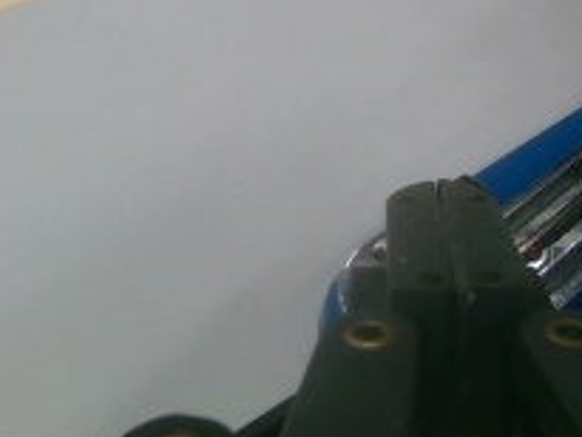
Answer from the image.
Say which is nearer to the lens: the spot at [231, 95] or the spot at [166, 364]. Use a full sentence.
Checking the spot at [231, 95] against the spot at [166, 364], the one with less depth is the spot at [166, 364].
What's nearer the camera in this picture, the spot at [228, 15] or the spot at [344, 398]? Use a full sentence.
In this photo, of the spot at [228, 15] and the spot at [344, 398], the one closer to the camera is the spot at [344, 398].
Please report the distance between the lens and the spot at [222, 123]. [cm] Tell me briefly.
The camera depth at the spot at [222, 123] is 18.7 centimetres.
